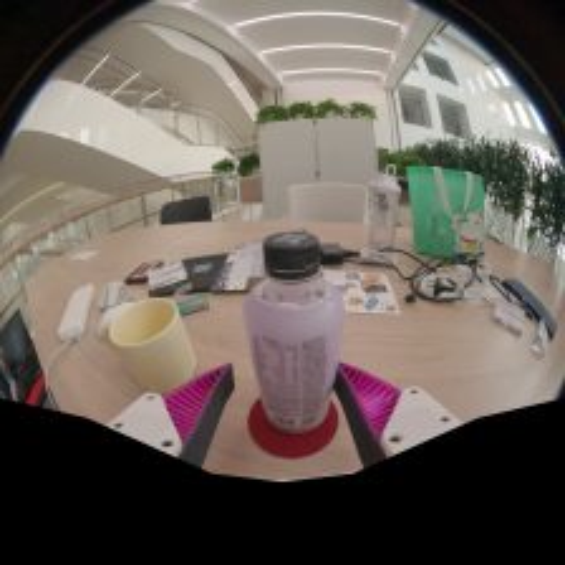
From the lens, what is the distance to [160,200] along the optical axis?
3.621 m

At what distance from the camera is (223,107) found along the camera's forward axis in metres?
4.399

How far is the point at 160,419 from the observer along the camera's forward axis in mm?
69

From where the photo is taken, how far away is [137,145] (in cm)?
275.3

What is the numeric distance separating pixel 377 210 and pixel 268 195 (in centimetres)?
278.5

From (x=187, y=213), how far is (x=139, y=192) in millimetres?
2568

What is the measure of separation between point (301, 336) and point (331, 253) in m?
0.434

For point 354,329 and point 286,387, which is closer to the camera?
point 286,387

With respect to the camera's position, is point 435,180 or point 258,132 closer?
point 435,180

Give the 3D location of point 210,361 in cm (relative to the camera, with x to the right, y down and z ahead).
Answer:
(-9.6, 10.6, 26.5)

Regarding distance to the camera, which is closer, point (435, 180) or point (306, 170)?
point (435, 180)

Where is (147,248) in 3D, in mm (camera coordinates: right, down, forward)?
(-567, -136, 783)

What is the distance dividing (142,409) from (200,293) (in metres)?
0.370

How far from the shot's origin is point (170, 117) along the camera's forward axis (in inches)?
128.82

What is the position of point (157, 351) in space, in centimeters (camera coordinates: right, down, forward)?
(-12.8, 7.2, 18.9)

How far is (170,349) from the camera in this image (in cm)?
20.2

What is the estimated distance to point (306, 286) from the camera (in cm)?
10.6

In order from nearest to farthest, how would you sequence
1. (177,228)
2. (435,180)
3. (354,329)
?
(354,329) → (435,180) → (177,228)

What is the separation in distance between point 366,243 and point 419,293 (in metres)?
0.319

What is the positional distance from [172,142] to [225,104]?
2.115m

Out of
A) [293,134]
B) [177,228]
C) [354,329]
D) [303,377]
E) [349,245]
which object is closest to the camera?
[303,377]

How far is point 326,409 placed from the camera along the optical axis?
163mm

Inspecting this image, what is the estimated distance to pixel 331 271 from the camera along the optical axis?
482 millimetres
